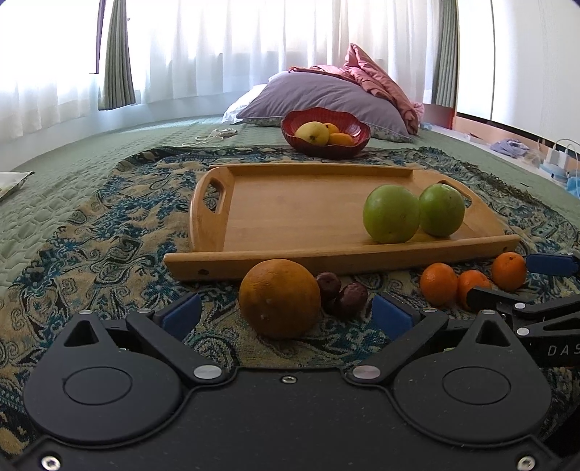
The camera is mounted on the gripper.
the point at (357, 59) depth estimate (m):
1.080
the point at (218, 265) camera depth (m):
0.198
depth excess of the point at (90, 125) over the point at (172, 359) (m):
1.159
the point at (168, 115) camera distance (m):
1.528
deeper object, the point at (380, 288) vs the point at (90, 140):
point at (90, 140)
